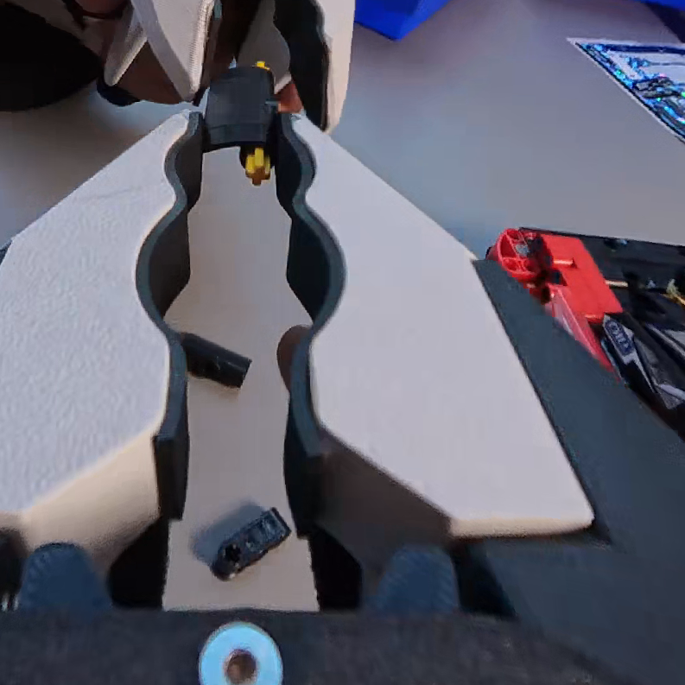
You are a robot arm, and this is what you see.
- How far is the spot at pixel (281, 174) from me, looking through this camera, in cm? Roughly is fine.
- 12 cm.
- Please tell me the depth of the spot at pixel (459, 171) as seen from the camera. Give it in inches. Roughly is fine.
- 14 in.
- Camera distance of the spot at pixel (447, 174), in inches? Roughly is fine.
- 14 in.
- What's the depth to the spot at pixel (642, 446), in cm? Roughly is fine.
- 8 cm.
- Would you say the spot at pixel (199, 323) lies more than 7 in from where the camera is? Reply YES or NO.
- YES.
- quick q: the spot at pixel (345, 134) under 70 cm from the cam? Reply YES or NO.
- YES.
